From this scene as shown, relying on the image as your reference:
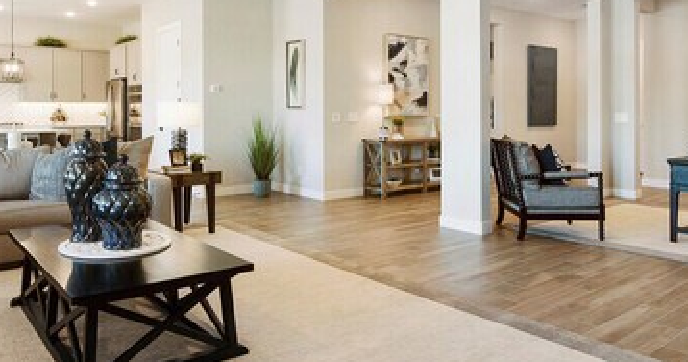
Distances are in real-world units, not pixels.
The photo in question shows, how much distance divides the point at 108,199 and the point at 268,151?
16.4ft

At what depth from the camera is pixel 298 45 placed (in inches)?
293

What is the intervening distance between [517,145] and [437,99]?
3.53 meters

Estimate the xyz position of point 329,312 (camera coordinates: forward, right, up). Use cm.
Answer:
(327, -10, -73)

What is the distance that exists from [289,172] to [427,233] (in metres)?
2.89

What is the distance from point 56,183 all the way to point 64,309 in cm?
150

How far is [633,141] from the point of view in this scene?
762 cm

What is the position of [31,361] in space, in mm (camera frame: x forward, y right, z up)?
(2522, -1428, -817)

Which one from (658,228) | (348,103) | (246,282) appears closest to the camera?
(246,282)

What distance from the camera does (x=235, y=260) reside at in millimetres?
2620

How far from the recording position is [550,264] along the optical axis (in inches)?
175

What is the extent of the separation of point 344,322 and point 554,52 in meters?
8.85

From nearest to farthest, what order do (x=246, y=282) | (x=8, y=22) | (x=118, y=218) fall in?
(x=118, y=218)
(x=246, y=282)
(x=8, y=22)

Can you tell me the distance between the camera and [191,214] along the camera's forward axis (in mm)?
6109

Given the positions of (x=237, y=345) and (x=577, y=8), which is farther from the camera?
(x=577, y=8)

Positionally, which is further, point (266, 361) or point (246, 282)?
point (246, 282)

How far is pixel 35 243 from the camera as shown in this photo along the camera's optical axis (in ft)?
9.34

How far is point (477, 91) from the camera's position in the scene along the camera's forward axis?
5.37 m

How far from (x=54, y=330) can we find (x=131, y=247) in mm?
493

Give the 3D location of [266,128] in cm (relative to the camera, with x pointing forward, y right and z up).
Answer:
(787, -112, 76)

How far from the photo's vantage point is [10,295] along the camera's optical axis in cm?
334

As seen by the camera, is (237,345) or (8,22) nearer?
(237,345)

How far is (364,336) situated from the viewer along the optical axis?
2978 mm
